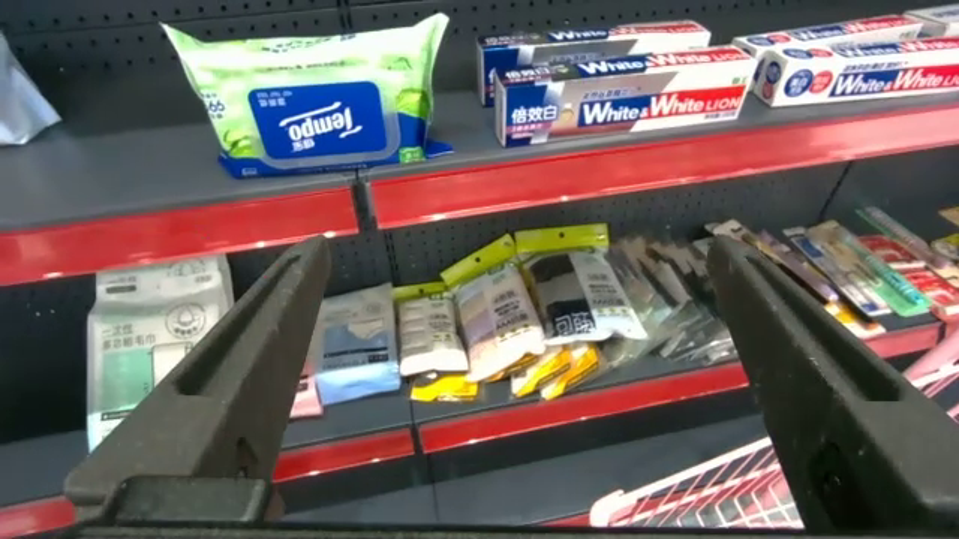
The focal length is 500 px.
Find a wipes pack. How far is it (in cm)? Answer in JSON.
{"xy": [307, 98], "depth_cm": 37.0}
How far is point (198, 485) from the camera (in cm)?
6.3
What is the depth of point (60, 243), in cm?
38.9
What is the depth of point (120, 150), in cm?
45.9
